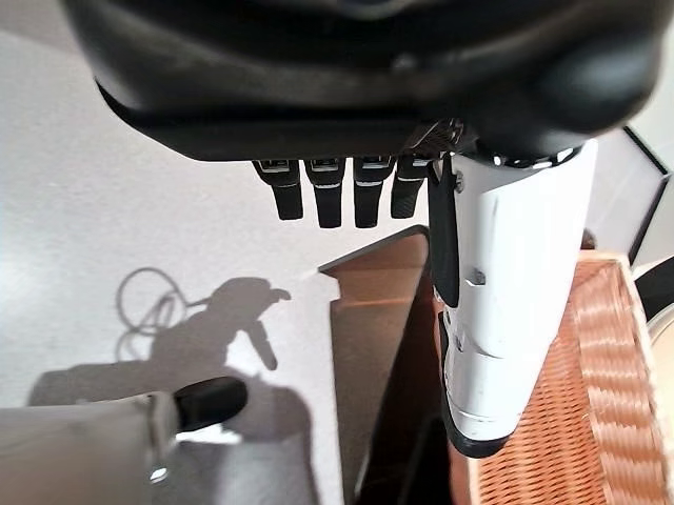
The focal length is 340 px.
(1) Has point (230, 188) got more than 1 m of space between it and the camera? Answer yes or no.
Solution: No.
(2) Looking at this photo, what's the depth of point (225, 383)? Reply in plain English.
Solution: Point (225, 383) sits about 0.499 m away.
(3) Tell me the distance from the viewpoint to point (530, 441). Reply in plain English.
Solution: Roughly 0.310 m.
(4) I want to know how far point (636, 178) is from the camera. Reply in plain English.
Solution: Roughly 1.213 m.
(5) Give me the depth of point (629, 143). Reply in plain English.
Solution: Approximately 1.269 m.
